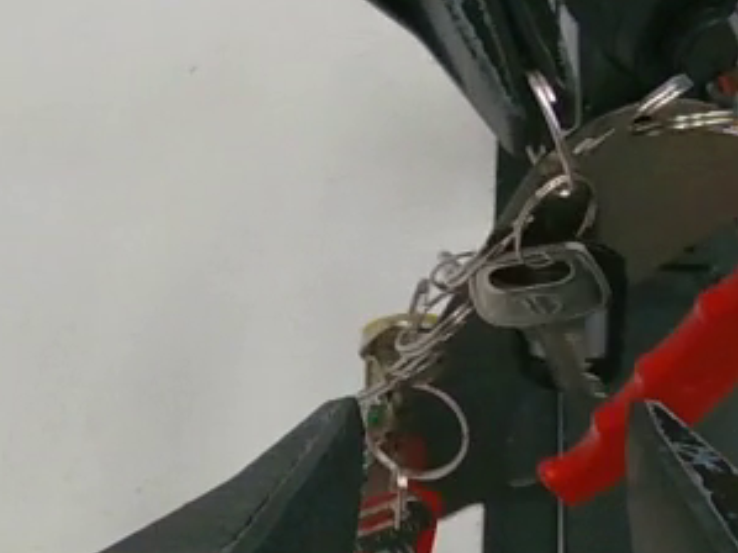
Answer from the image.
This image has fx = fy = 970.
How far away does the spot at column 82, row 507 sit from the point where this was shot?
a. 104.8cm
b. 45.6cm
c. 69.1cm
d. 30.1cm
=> b. 45.6cm
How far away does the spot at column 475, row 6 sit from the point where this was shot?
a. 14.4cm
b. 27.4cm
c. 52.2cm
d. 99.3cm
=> a. 14.4cm
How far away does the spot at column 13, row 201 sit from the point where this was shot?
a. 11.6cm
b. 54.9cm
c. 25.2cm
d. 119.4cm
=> b. 54.9cm
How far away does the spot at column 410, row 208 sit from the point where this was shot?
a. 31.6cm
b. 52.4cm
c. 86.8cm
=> b. 52.4cm
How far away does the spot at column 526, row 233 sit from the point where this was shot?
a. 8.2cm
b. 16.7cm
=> b. 16.7cm
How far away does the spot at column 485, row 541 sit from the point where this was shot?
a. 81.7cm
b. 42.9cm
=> b. 42.9cm
